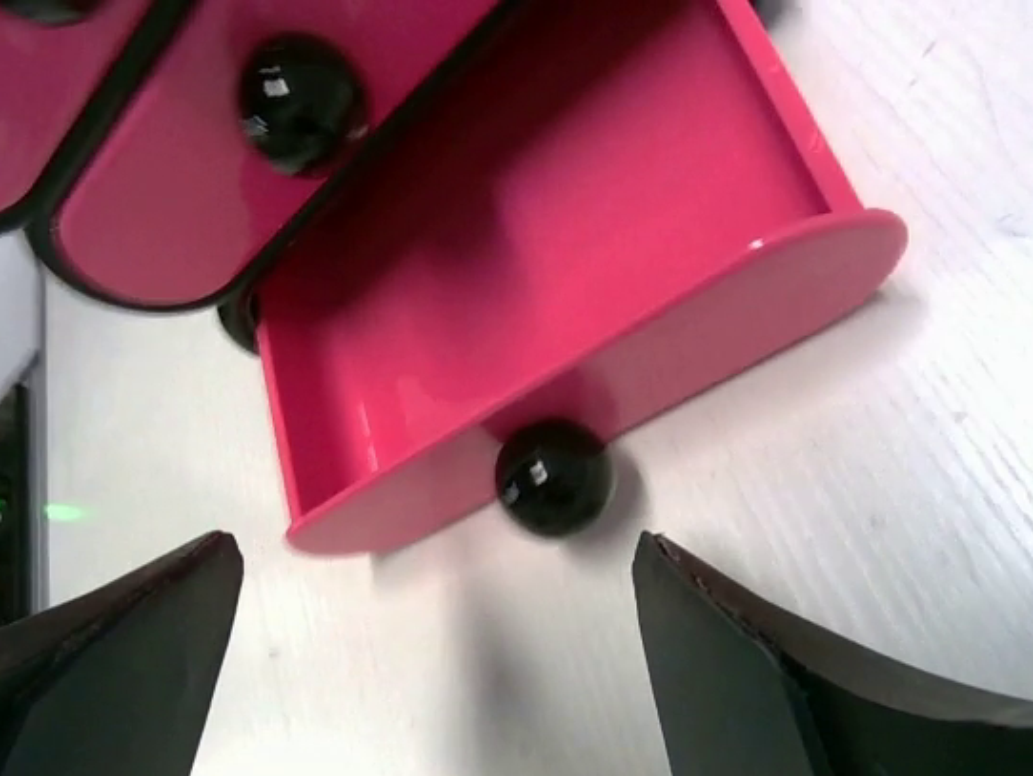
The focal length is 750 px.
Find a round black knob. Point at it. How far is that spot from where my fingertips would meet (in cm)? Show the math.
Where the fingertips would meet: pixel (435, 552), depth ~ 14.9 cm
Round black knob: pixel (300, 90), depth ~ 16.2 cm
Forward = object depth - fingertip depth = 16.2 - 14.9 = 1.3 cm
Right of the fingertips ~ -3.0 cm
Down from the fingertips ~ -9.9 cm
Total distance = sqrt(forward**2 + right**2 + down**2) = sqrt(1.3**2 + (-3.0)**2 + (-9.9)**2) = 10.4 cm
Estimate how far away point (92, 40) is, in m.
0.156
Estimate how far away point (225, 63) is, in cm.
16.8
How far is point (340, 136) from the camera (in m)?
0.168
